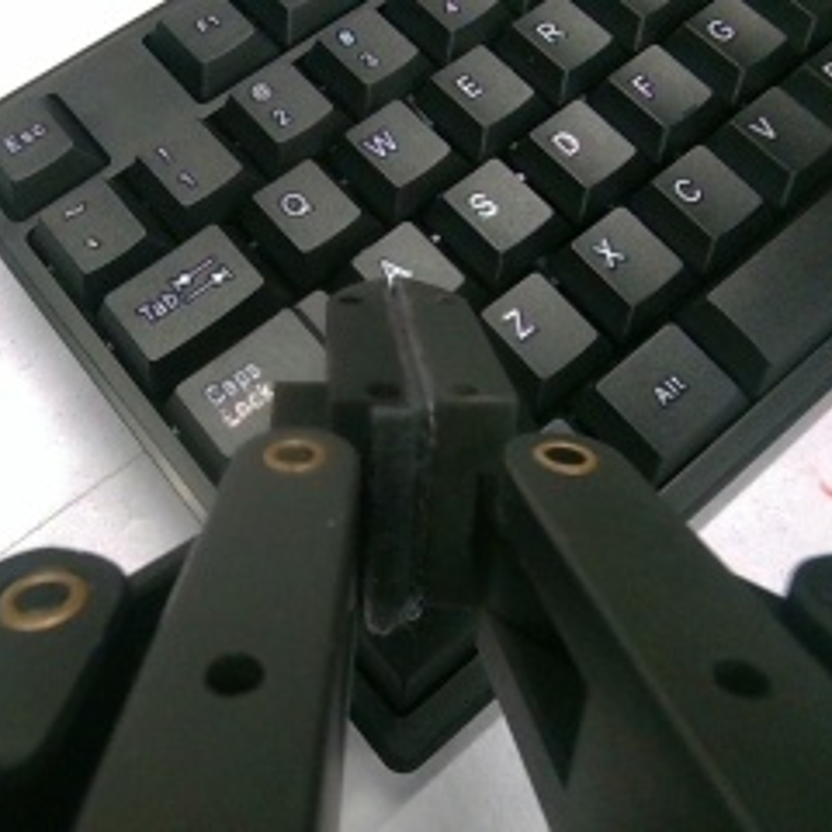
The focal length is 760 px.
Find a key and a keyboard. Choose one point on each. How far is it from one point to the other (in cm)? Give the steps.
Key: at (660, 407), depth ≈ 10.9 cm
Keyboard: at (695, 182), depth ≈ 12.1 cm
Difference in the image plane ≈ 3.8 cm
Depth difference = 12.1 − 10.9 = 1.2 cm
Straight-line distance = √(difference in the image plane² + depth difference²) = √(3.8² + 1.2²) = 4.0 cm
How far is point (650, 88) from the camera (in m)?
0.126
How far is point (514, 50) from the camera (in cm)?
13.1
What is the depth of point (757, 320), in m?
0.113
